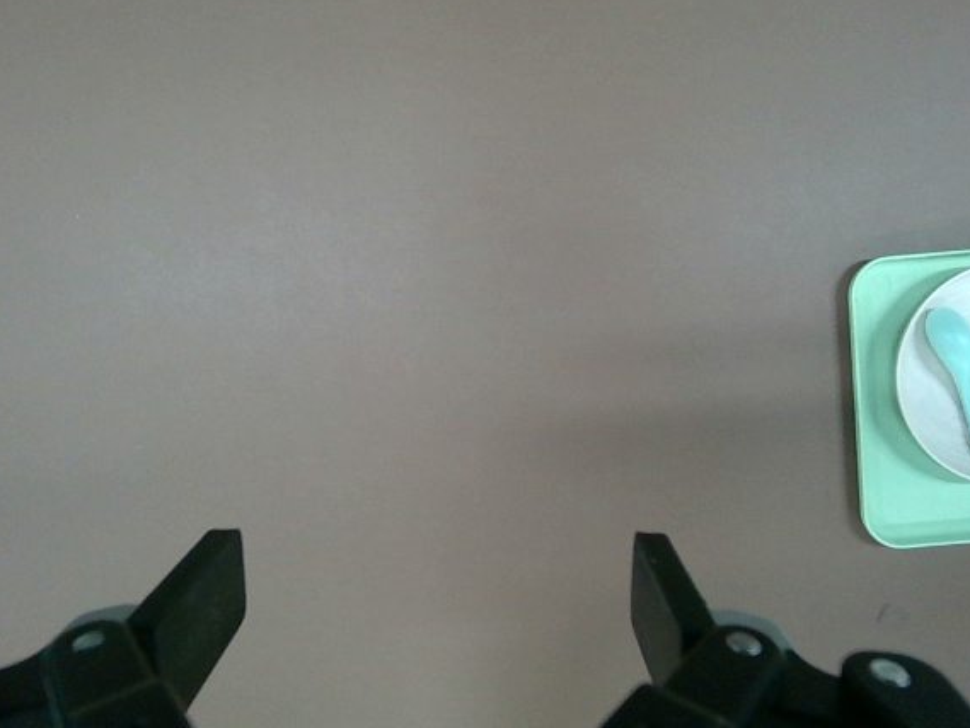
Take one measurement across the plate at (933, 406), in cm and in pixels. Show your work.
True size ≈ 17.8 cm
Opposite edges: (957, 275), (957, 474)
Size in pixels = 474 − 275 = 199 px
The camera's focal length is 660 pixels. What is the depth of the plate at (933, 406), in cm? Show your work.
Depth = focal length × true size ÷ size in pixels = 660 × 17.8 ÷ 199 = 59.0 cm
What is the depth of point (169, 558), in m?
0.60
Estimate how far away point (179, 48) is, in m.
0.59
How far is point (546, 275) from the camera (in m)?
0.59
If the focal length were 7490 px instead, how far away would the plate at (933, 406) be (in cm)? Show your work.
Depth = focal length × true size ÷ size in pixels = 7490 × 17.8 ÷ 199 = 670.0 cm
